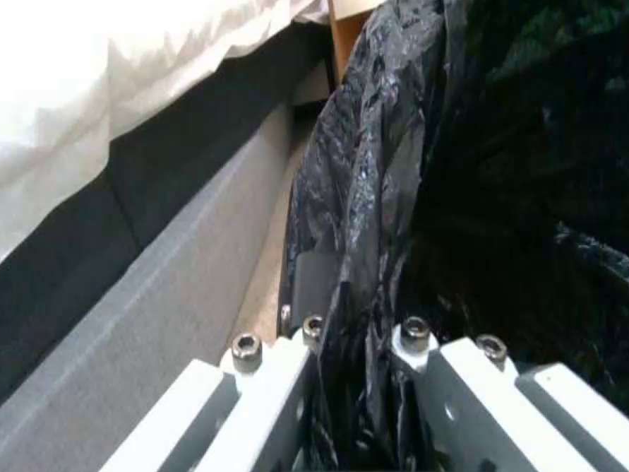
> what depth is point [351, 32] at
Report lengths in cm. Digits only.
92.0
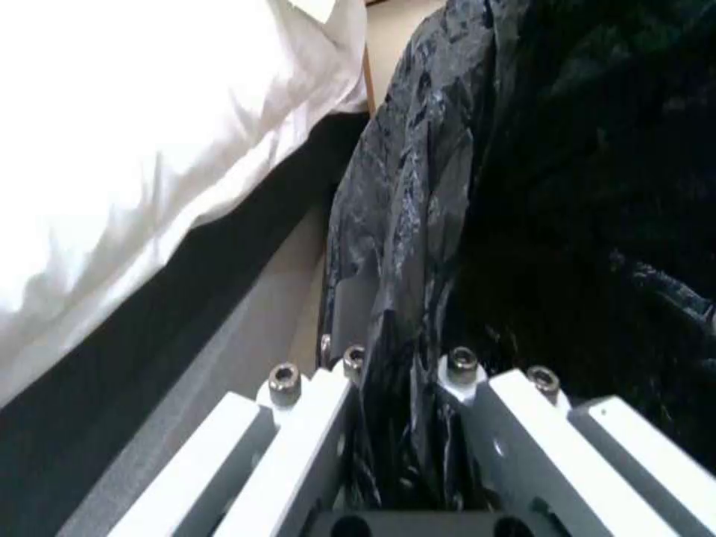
> what depth is point [369, 107] at
Report lengths in cm. Digits only.
72.1
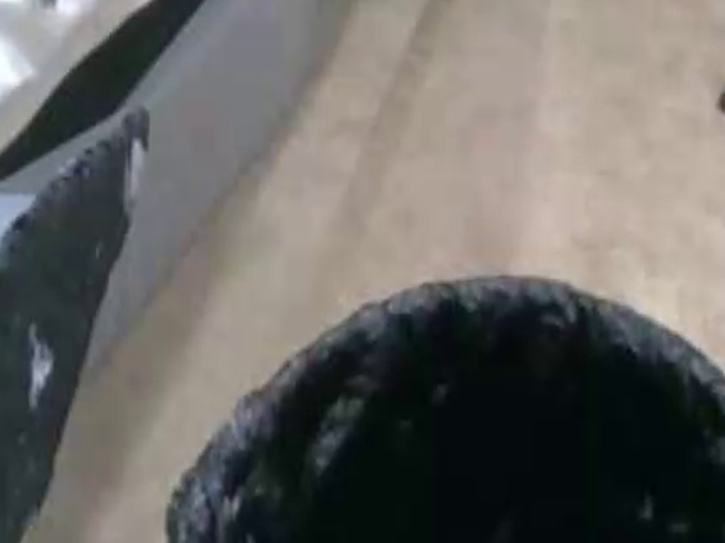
> what depth is point [690, 105] at
Report lengths in cm. Digits only.
102.8
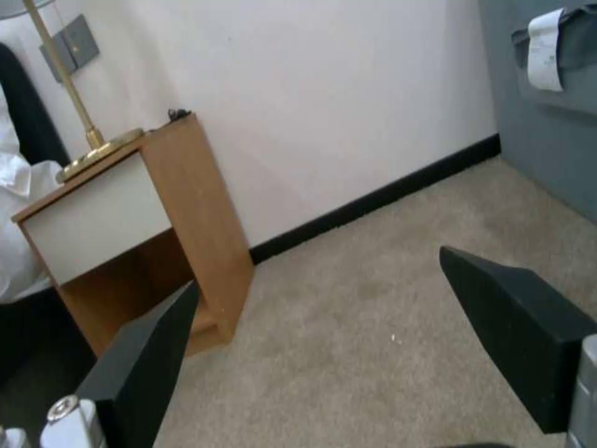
> what depth is point [135, 106] at
Report lengths in cm. Digits only.
95.4
